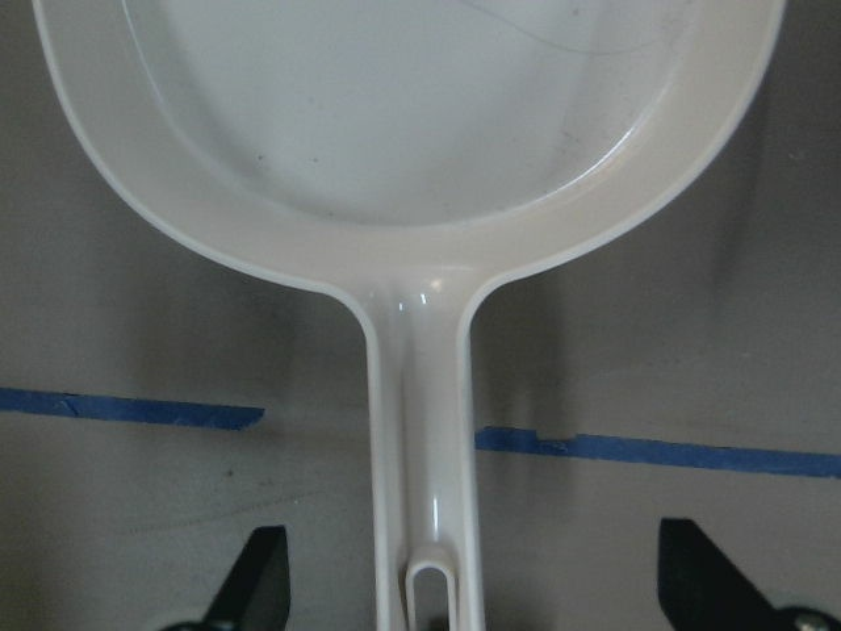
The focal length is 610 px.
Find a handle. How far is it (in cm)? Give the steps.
Location: (415, 327)
Edges: (415, 281), (425, 568)
Span in pixels = √((425 − 415)² + (568 − 281)²) = 287 px
Physical span ≈ 9.9 cm
Distance from the camera = focal length × physical span / span in pixels = 610 × 9.9 / 287 = 21.0 cm
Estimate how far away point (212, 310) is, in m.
0.26
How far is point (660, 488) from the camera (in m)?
0.27
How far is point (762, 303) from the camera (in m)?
0.25
